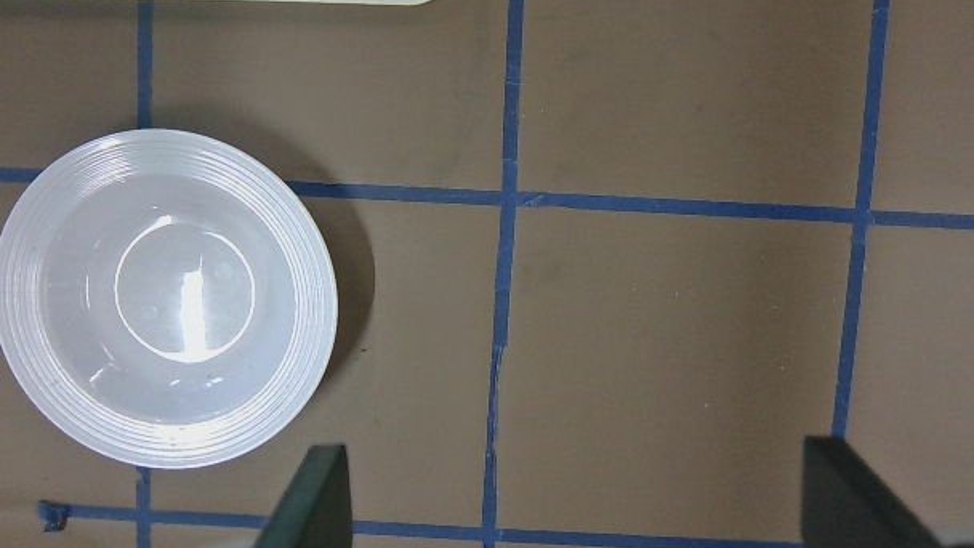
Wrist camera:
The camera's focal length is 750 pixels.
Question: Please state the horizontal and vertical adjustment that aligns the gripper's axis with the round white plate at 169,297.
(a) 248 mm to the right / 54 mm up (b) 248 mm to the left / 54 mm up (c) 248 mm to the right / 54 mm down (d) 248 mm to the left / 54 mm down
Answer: d

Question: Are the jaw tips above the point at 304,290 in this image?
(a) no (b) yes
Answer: a

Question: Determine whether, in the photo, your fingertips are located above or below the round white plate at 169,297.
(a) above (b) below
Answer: b

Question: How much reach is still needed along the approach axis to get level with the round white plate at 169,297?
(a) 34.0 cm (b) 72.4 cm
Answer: a

